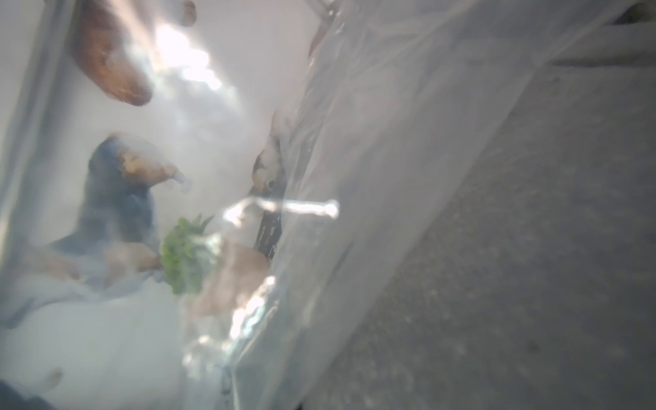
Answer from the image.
**Given the spot at pixel (117, 23) and the spot at pixel (93, 354), return the one farther from the camera.**
the spot at pixel (93, 354)

**The spot at pixel (97, 164) from the spot at pixel (148, 168), distance?**
approximately 3.2 inches

**Along the viewing direction, how far away is the spot at pixel (285, 13)?**
approximately 22.4 inches

**Straight-line distance, the spot at pixel (285, 13) to the spot at pixel (49, 250)?**
approximately 27.3 inches

